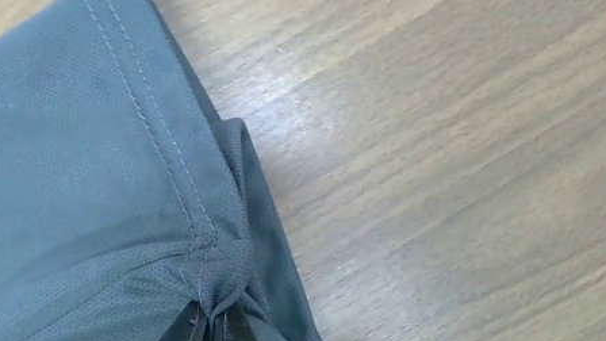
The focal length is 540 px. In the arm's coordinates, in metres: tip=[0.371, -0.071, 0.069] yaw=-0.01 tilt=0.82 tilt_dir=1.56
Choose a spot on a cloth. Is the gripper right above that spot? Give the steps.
Cloth: pixel (11, 234)
Where the gripper would land: (218, 288)
Gap right in the picture ≈ -0.072 m
Gap up in the picture ≈ 0.020 m
Picture right, in the arm's axes = (cos(yaw), sin(yaw)) = (cos(-0.01), sin(-0.01)) = (1.000, -0.010)
Picture up, in the arm's axes = (-sin(yaw), cos(yaw)) = (0.010, 1.000)
Move = gap right · picture right + gap up · picture up = -0.072 · (1.000, -0.010) + 0.020 · (0.010, 1.000) = (-0.072, 0.021) m
Target = tip + move = (0.371, -0.071) + (-0.072, 0.021) = (0.299, -0.050) m
Length of the move = √((-0.072)² + 0.021²) = 0.075 m
Lined up (within 0.02 m)? 0.075 ≥ 0.02, so no
